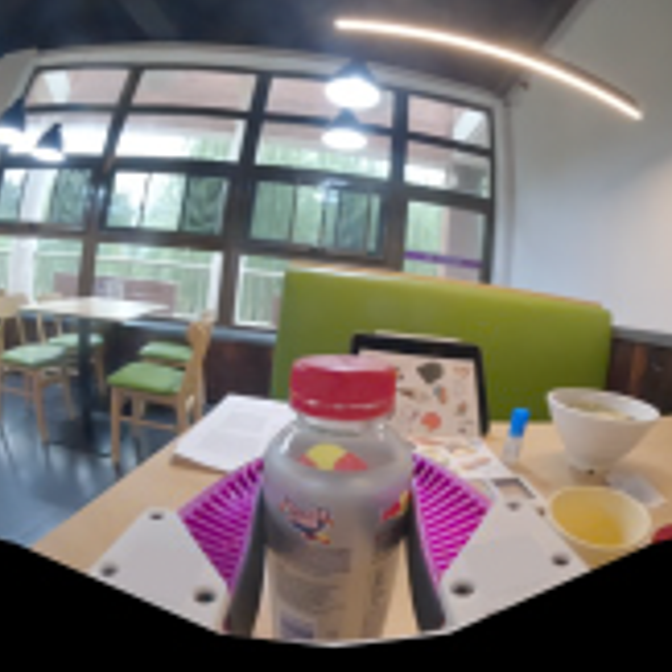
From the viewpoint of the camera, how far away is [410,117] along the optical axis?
2910 mm

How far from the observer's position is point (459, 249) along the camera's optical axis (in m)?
3.105

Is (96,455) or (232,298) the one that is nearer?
(96,455)

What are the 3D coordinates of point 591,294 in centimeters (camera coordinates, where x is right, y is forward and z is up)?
(152.3, 173.7, 22.7)

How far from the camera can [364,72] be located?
5.338 feet

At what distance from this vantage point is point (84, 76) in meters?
2.091

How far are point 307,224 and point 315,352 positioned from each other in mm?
1979

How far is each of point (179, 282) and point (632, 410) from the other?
302.3 cm

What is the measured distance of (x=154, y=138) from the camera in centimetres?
253.2

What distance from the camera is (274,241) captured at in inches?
113.29

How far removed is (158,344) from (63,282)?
1190mm

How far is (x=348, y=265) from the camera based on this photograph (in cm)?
299.3

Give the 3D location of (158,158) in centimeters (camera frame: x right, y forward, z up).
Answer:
(-154.4, 257.0, 151.8)

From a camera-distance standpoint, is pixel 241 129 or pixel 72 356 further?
pixel 241 129

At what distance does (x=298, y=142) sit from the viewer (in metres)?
2.817

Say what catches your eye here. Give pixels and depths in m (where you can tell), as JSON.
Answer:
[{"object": "green bench seat", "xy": [439, 331]}, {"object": "clear plastic water bottle", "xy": [336, 513]}, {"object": "white bowl", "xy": [603, 422], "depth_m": 0.350}]

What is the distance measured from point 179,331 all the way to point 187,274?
0.614m
